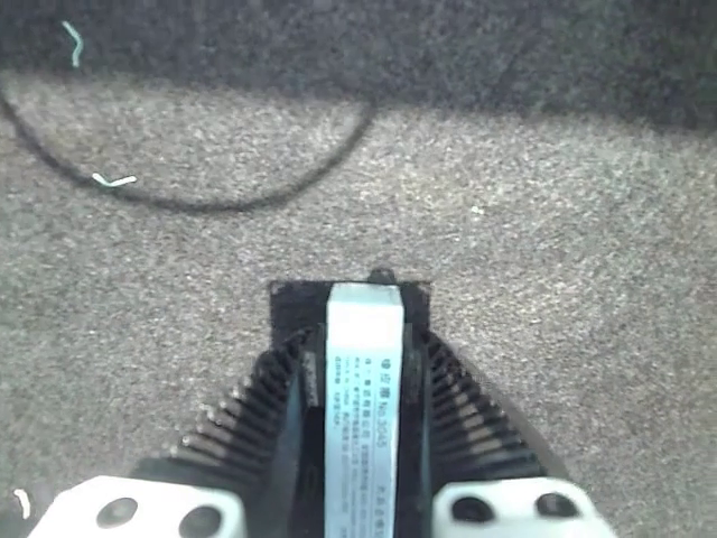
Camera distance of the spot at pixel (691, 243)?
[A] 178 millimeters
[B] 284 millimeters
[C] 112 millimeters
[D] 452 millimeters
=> C
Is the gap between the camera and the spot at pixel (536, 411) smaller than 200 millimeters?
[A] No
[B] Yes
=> B
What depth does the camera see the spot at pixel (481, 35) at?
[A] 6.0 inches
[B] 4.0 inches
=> B
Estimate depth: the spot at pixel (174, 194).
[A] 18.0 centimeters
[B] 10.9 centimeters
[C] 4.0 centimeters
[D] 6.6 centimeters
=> B
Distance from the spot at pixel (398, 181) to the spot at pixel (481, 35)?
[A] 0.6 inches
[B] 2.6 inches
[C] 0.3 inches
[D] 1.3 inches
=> D
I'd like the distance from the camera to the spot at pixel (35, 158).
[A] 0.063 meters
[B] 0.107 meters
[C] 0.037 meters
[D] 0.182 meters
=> B
